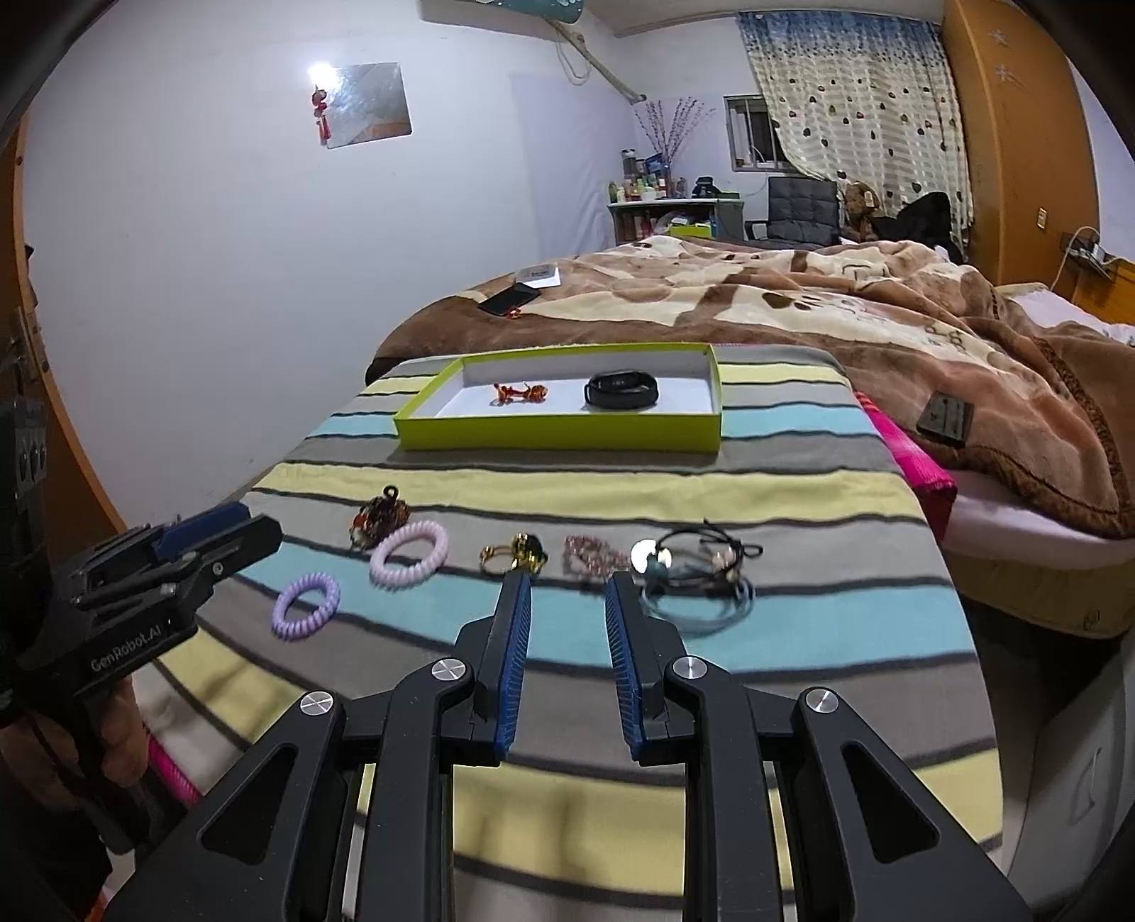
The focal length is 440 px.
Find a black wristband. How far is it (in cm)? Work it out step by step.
Pixel: (616, 389)
Endpoints: (584, 390), (657, 390)
Apparent size = 657 - 584 = 73 px
Real size: about 6.5 cm
Depth = focal length * real size / apparent size = 440 * 6.5 / 73 = 39.2 cm
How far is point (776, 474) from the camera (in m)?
0.28
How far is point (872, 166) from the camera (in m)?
1.49
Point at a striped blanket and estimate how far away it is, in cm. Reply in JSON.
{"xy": [577, 830], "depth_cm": 12.3}
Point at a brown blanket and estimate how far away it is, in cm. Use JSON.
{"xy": [916, 325], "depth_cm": 66.4}
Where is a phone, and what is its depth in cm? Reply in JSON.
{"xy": [518, 296], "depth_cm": 102.3}
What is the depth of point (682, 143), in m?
2.17
